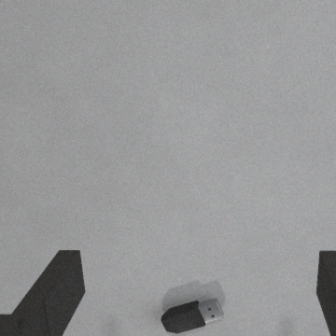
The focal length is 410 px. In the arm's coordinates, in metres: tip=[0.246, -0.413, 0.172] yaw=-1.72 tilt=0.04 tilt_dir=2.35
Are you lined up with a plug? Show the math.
Plug: pixel (191, 315)
Going straight down, the gripper lands at: (211, 193)
Gap right in the picture ≈ -0.012 m
Gap up in the picture ≈ -0.077 m
Picture right, in the arm's axes = (cos(yaw), sin(yaw)) = (cos(-1.72), sin(-1.72)) = (-0.149, -0.989)
Picture up, in the arm's axes = (-sin(yaw), cos(yaw)) = (0.989, -0.149)
Move = gap right × picture right + gap up × picture up = -0.012 × (-0.149, -0.989) + (-0.077) × (0.989, -0.149) = (-0.074, 0.023) m
Goal = tip + move = (0.246, -0.413) + (-0.074, 0.023) = (0.172, -0.390) m
Length of the move = √((-0.074)² + 0.023²) = 0.077 m
Lined up (within 0.02 m)? 0.077 ≥ 0.02, so no
